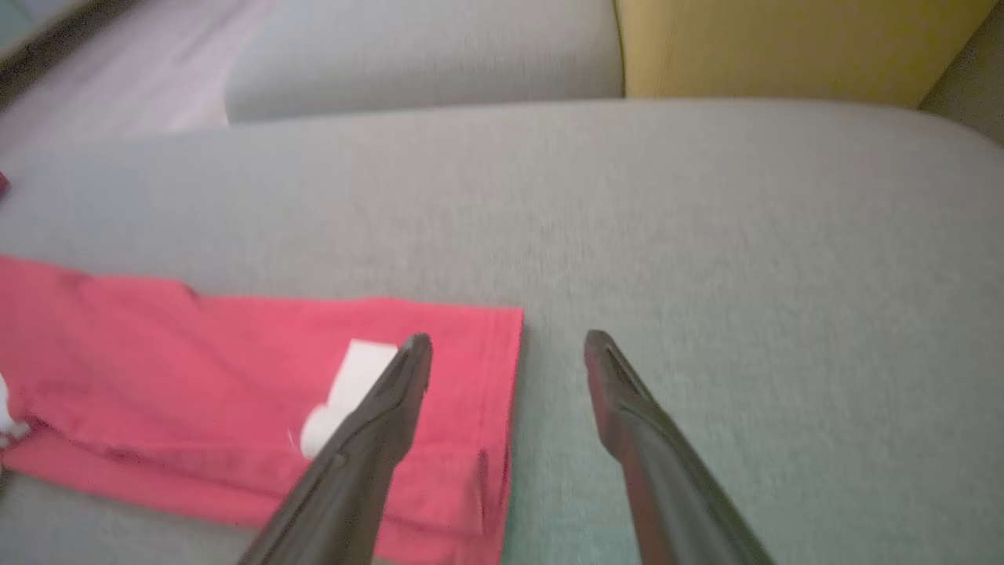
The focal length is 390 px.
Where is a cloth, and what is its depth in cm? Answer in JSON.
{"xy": [169, 381], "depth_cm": 20.4}
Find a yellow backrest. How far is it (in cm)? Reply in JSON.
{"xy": [845, 49], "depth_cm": 34.1}
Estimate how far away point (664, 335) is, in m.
0.20
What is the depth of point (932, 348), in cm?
18.1
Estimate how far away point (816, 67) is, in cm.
35.8
